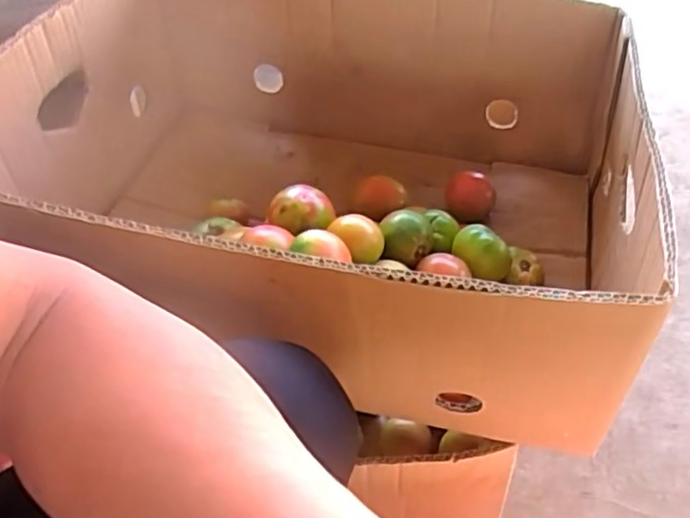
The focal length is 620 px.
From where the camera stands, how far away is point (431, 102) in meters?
0.673

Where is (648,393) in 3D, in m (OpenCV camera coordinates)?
(0.376, 0.167, 0.750)

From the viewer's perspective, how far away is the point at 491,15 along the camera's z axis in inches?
22.34

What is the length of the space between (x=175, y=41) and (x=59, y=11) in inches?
7.03

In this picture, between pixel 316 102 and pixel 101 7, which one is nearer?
pixel 101 7

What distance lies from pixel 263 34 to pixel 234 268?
0.401m

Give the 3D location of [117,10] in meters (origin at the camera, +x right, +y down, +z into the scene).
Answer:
(-0.222, -0.245, 0.625)

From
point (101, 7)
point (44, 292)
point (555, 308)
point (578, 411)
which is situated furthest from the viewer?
point (101, 7)

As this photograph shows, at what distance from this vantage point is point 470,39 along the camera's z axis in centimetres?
60.1

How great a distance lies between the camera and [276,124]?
0.750 m

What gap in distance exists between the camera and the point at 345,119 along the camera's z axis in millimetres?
725

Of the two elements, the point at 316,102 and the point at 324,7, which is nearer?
the point at 324,7

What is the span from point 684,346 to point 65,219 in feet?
2.450

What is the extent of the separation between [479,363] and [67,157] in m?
0.438

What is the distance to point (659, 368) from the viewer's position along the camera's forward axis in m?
0.775

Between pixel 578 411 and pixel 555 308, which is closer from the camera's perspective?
pixel 555 308

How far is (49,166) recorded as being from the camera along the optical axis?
0.594 meters

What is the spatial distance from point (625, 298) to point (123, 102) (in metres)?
0.565

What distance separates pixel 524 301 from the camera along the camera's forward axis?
0.334m

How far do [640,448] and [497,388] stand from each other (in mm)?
400

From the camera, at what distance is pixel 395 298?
355mm

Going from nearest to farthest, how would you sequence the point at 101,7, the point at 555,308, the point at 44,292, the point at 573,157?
the point at 44,292, the point at 555,308, the point at 101,7, the point at 573,157

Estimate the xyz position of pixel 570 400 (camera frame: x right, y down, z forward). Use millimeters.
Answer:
(153, 95, 416)
